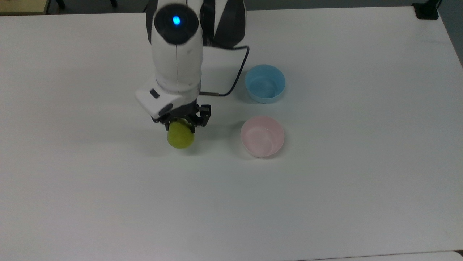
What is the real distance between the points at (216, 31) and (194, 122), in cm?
24.7
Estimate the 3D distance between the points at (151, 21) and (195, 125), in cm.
28.1
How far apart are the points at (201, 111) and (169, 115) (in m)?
0.073
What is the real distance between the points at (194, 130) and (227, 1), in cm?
33.3
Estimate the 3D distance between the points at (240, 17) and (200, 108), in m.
0.229
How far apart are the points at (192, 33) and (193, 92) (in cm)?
13.9
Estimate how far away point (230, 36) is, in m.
0.593
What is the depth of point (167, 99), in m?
0.605
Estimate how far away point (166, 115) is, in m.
0.754
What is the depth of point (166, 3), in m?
0.552
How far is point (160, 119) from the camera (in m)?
0.767
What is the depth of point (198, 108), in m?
0.730
